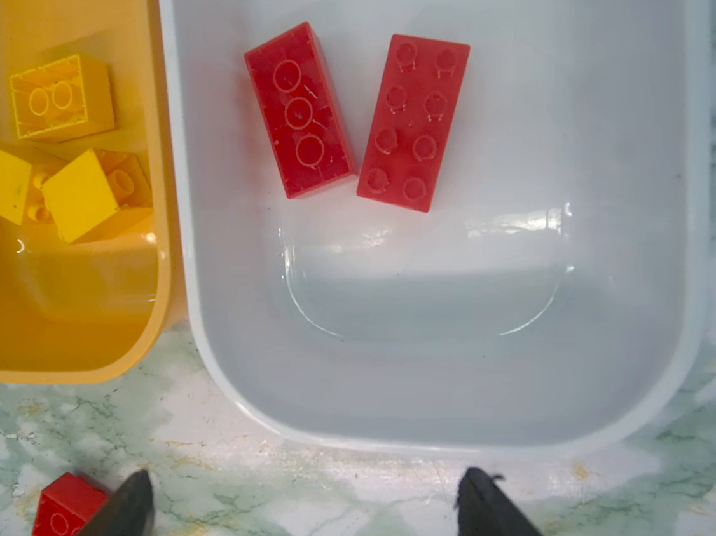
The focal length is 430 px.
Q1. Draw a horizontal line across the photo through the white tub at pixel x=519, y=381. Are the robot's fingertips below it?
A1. yes

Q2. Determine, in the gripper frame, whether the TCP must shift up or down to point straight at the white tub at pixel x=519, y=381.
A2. down

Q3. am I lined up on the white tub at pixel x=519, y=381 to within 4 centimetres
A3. no

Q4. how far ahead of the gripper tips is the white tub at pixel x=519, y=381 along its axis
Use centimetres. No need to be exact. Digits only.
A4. 7

